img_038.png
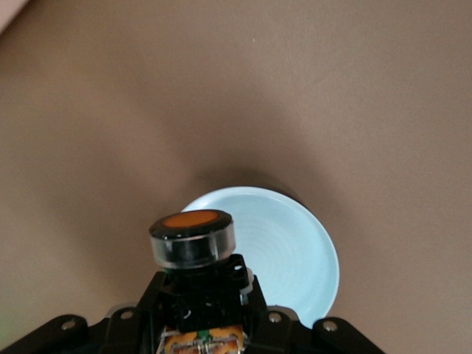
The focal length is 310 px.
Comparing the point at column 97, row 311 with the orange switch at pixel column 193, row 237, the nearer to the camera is the orange switch at pixel column 193, row 237.
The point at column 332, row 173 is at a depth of 31.0 cm.
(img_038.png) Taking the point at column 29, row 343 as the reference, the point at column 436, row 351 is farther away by 23.7 cm.
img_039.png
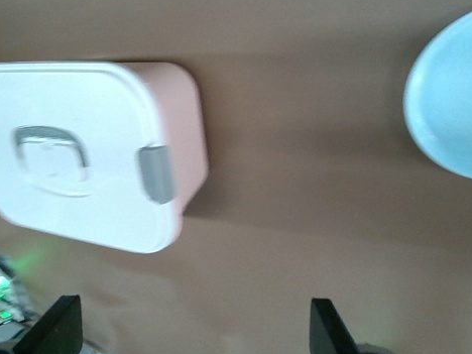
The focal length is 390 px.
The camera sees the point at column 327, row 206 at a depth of 54.1 cm.
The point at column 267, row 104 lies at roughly 50.6 cm from the camera.
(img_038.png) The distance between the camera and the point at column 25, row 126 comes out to 35.0 cm.
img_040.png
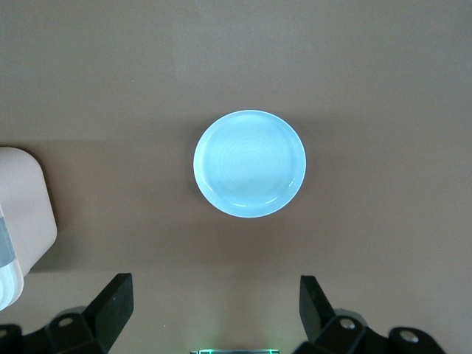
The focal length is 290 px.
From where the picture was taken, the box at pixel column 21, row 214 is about 41.2 cm away.
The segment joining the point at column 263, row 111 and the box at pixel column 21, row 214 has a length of 38.9 cm.
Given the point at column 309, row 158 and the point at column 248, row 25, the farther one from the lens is the point at column 309, row 158.
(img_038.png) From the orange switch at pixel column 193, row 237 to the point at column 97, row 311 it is 34.6 cm.
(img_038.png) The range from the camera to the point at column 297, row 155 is 31.1 cm.
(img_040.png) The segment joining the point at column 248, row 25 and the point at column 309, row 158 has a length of 22.8 cm.
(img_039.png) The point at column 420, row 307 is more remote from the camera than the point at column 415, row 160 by 9.1 cm.
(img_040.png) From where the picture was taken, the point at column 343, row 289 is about 57.5 cm away.
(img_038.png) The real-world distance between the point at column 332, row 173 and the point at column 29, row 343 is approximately 27.2 cm.
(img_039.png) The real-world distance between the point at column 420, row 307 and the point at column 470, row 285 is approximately 7.6 cm.
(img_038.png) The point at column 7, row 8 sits 29.1 cm from the camera.
